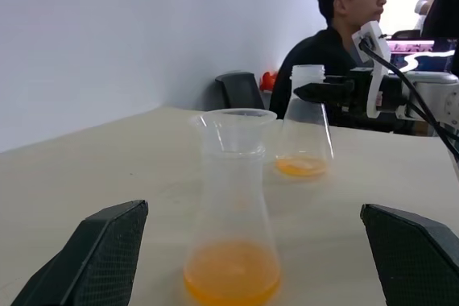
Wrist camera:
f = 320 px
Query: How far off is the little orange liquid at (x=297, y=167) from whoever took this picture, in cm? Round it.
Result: about 48 cm
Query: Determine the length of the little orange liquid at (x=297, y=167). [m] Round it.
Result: about 0.08 m
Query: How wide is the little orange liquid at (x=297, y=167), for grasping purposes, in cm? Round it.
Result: about 3 cm
